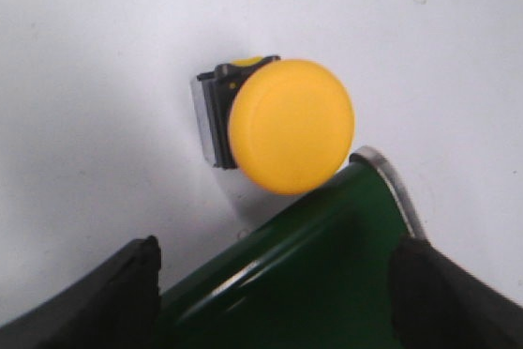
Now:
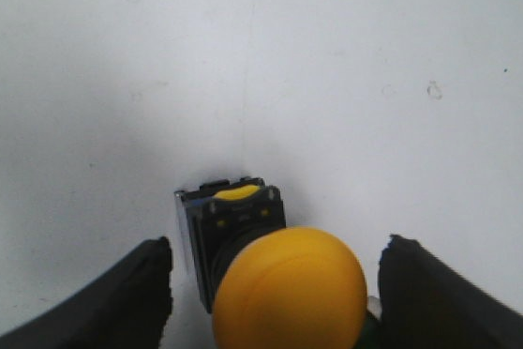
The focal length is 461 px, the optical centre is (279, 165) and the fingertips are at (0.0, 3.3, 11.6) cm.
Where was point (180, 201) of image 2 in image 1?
[196, 83]
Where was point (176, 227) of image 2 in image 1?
[193, 114]
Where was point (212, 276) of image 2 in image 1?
[226, 126]
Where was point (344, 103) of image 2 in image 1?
[337, 4]
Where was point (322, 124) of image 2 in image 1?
[319, 23]
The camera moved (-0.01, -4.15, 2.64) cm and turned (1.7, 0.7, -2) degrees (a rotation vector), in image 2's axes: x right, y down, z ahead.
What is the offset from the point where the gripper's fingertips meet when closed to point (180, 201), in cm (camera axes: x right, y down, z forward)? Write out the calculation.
Same point in image 1: (196, 83)
Lens distortion: small
With the camera's turn undone = (196, 83) rotated by (-1.7, -0.7, 2) degrees = (193, 94)
Shift in y = 94 - 201 = -107 px
Pixels from centre = 94 - 165 = -71 px
Depth = (focal length * move down - pixels from centre * move ahead) / shift = (461 * (-4.15) - (-71) * 2.64) / (-107) = (-1913.15 - (-187.44)) / (-107) = -1725.71 / (-107) = 16.1 cm
Right of the camera = (x - centre x) * depth / focal length = (180 - 279) * 16.1 / 461 = -3.5 cm
Down from the camera = (y - centre y) * depth / focal length = (201 - 165) * 16.1 / 461 = 1.3 cm
From the fingertips = (right, down, depth) - fingertips = (-3.5, 1.3, 16.1) - (0.0, 3.3, 11.6) = (-3.5, -2.0, 4.5) cm
Between the fingers? no
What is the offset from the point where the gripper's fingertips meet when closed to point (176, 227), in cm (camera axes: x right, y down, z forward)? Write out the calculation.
Same point in image 1: (193, 114)
Lens distortion: small
With the camera's turn undone = (193, 114) rotated by (-1.7, -0.7, 2) degrees = (189, 125)
Shift in y = 125 - 227 = -102 px
Pixels from centre = 125 - 165 = -40 px
Depth = (focal length * move down - pixels from centre * move ahead) / shift = (461 * (-4.15) - (-40) * 2.64) / (-102) = (-1913.15 - (-105.6)) / (-102) = -1807.55 / (-102) = 17.7 cm
Right of the camera = (x - centre x) * depth / focal length = (176 - 279) * 17.7 / 461 = -4.0 cm
Down from the camera = (y - centre y) * depth / focal length = (227 - 165) * 17.7 / 461 = 2.4 cm
From the fingertips = (right, down, depth) - fingertips = (-4.0, 2.4, 17.7) - (0.0, 3.3, 11.6) = (-4.0, -0.9, 6.1) cm
Between the fingers? no
